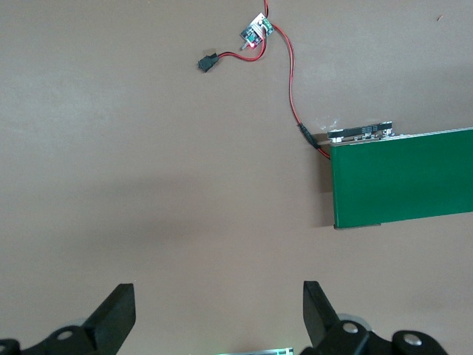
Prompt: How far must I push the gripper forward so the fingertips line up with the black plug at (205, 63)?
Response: About 14.5 in

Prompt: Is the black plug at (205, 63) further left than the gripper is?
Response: Yes

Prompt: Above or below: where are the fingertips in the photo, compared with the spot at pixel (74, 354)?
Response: Above

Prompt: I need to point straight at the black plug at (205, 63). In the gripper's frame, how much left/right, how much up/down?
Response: 1.9 in left, 9.5 in up

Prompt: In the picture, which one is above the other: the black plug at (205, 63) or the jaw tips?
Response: The black plug at (205, 63)

